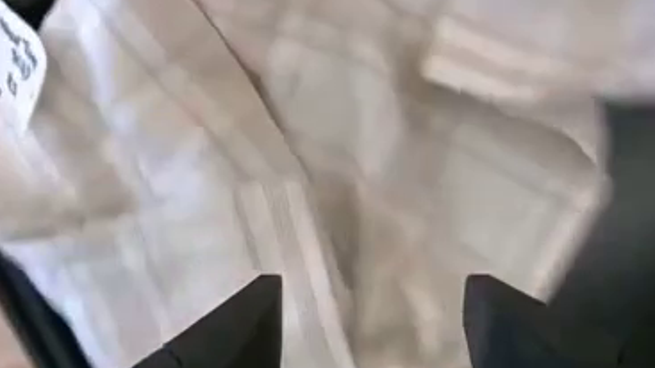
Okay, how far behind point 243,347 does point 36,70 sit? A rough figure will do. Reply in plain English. The range offset of point 36,70 beyond point 243,347 is 16 centimeters.
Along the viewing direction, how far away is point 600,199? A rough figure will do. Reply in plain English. The distance between the lens and point 600,199 is 23 centimeters.
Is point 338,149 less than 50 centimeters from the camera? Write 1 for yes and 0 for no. 1
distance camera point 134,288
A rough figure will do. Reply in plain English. Point 134,288 appears at a camera distance of 24 centimeters.
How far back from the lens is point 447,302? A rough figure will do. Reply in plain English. The camera depth at point 447,302 is 24 centimeters.
